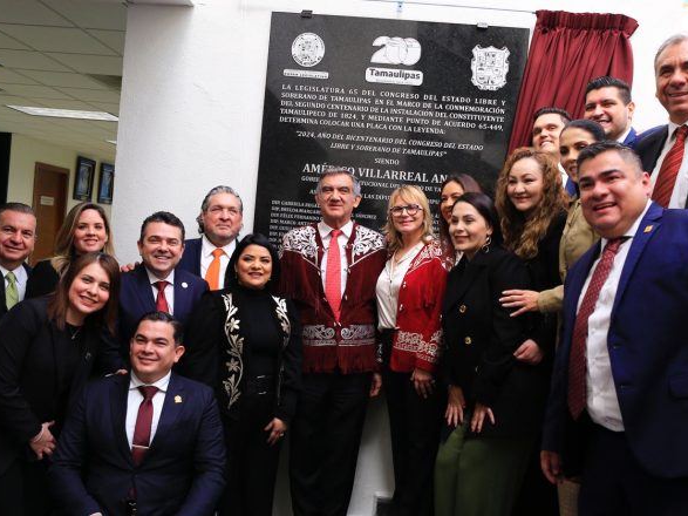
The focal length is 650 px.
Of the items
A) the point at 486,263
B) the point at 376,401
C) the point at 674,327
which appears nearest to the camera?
the point at 674,327

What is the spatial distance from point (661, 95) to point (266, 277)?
172 centimetres

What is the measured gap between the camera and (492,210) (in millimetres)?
2671

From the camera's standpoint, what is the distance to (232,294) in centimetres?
289

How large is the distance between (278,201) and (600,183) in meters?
2.04

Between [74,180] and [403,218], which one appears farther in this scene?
[74,180]

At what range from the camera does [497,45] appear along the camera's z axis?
350 cm

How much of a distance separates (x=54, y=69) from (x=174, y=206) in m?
3.75

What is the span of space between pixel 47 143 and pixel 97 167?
1.82m

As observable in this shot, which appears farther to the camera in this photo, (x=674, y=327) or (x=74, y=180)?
(x=74, y=180)

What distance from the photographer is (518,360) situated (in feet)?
8.20

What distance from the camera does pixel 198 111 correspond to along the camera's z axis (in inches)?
144

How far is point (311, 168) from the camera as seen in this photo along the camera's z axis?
3559mm

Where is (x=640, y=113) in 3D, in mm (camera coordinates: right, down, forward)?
(1620, -790, 3505)

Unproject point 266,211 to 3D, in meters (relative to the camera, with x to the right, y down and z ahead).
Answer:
(-0.42, -0.25, 3.58)

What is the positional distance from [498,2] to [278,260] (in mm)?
1889

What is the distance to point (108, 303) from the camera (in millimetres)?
2696

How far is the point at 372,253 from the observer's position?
10.1 feet

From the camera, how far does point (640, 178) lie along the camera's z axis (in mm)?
1866

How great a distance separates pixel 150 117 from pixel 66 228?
89cm

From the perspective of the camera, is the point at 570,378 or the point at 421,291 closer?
the point at 570,378

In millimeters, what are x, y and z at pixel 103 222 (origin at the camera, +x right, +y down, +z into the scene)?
(-1122, -167, 3090)

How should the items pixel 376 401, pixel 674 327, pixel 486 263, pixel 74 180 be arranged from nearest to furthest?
pixel 674 327 < pixel 486 263 < pixel 376 401 < pixel 74 180
